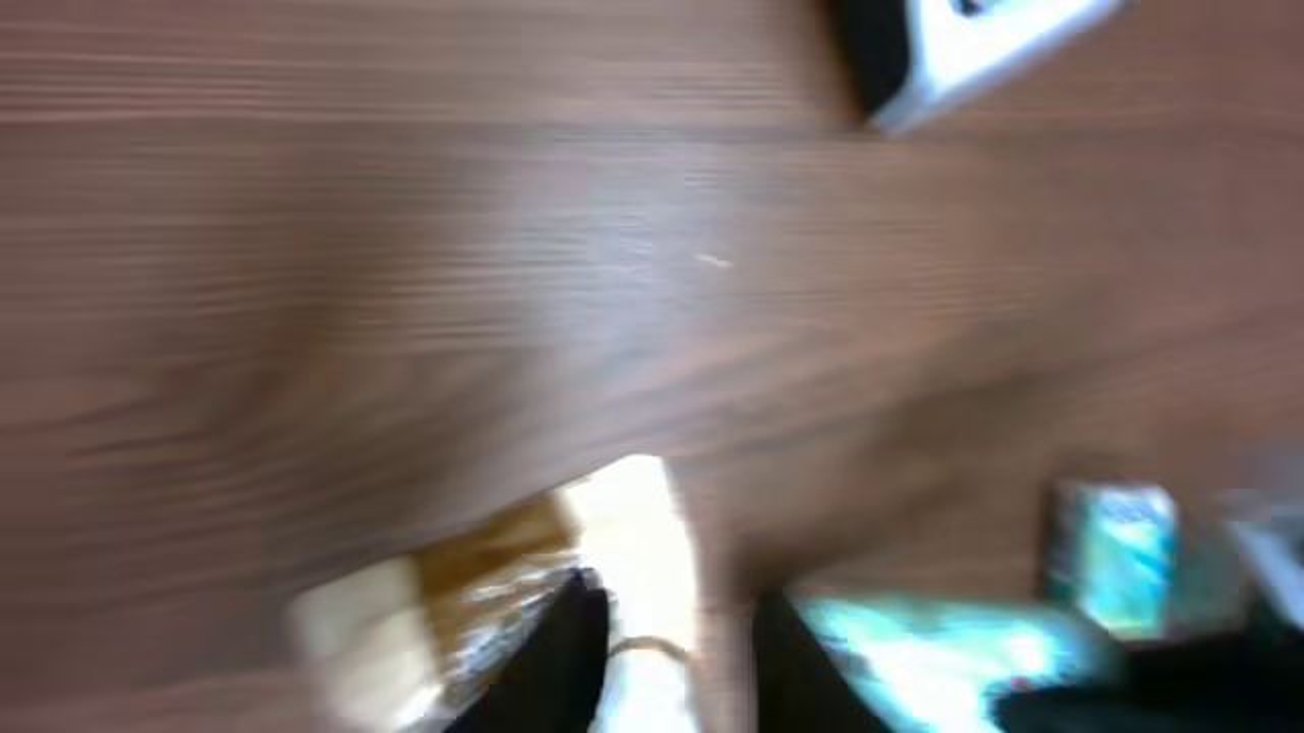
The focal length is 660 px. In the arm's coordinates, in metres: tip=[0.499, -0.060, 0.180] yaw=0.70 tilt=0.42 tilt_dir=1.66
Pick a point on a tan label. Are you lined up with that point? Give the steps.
Tan label: pixel (510, 581)
Spot straight below the gripper: (541, 399)
Error right in the image ≈ -0.015 m
Error up in the image ≈ -0.069 m
Image right, in the arm's axes = (cos(yaw), sin(yaw)) = (cos(0.70), sin(0.70)) = (0.765, 0.644)
Image up, in the arm's axes = (-sin(yaw), cos(yaw)) = (-0.644, 0.765)
Move = error right × image right + error up × image up = -0.015 × (0.765, 0.644) + (-0.069) × (-0.644, 0.765) = (0.033, -0.062) m
Goal = tip + move = (0.499, -0.060) + (0.033, -0.062) = (0.532, -0.122) m
Distance to move = √(0.033² + (-0.062)²) = 0.070 m
Lined up (within 0.02 m)? 0.070 ≥ 0.02, so no
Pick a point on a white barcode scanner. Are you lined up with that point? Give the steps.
White barcode scanner: pixel (958, 41)
Spot straight below the gripper: (541, 399)
Error right in the image ≈ 0.141 m
Error up in the image ≈ 0.133 m
Image right, in the arm's axes = (cos(yaw), sin(yaw)) = (cos(0.70), sin(0.70)) = (0.765, 0.644)
Image up, in the arm's axes = (-sin(yaw), cos(yaw)) = (-0.644, 0.765)
Move = error right × image right + error up × image up = 0.141 × (0.765, 0.644) + 0.133 × (-0.644, 0.765) = (0.022, 0.193) m
Goal = tip + move = (0.499, -0.060) + (0.022, 0.193) = (0.521, 0.133) m
Distance to move = √(0.022² + 0.193²) = 0.194 m
Lined up (within 0.02 m)? 0.194 ≥ 0.02, so no
